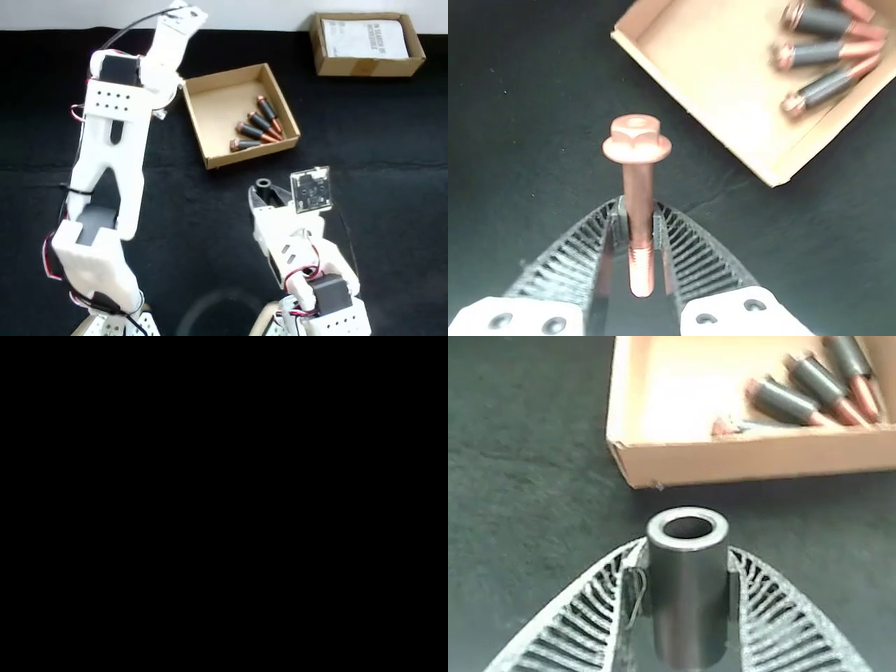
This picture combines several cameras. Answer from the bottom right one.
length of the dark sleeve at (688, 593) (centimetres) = 4.2
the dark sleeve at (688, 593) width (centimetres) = 2.0
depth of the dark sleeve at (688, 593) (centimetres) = 11.5
